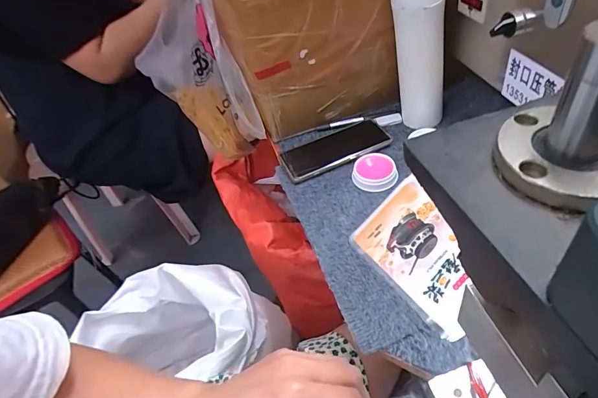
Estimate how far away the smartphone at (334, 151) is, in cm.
56.1
